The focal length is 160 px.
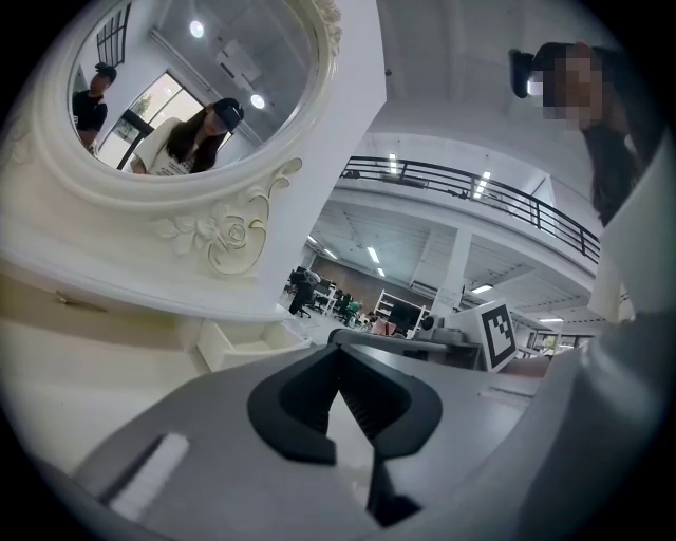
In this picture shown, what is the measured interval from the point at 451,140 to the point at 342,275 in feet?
15.666

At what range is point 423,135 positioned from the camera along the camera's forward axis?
10.373 feet

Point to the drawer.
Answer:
(238, 343)

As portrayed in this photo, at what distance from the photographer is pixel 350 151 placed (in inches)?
22.85

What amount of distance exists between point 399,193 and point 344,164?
220.5 cm

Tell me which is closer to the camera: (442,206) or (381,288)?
(442,206)

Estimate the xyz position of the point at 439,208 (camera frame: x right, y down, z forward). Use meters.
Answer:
(1.588, -0.958, 2.177)

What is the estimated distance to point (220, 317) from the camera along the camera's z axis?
17.4 cm

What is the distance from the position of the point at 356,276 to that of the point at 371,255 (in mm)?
771

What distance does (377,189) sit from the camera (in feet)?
8.318

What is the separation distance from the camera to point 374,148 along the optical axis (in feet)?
13.386

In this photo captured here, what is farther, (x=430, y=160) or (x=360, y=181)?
(x=430, y=160)

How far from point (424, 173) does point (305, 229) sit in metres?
3.400

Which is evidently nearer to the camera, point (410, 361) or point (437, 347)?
point (410, 361)

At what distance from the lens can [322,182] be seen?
50.3 cm

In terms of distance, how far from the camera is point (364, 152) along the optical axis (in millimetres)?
4276

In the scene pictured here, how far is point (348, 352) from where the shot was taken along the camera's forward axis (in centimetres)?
9.2

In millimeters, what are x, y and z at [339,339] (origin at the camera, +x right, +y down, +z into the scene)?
(1, 62, 134)
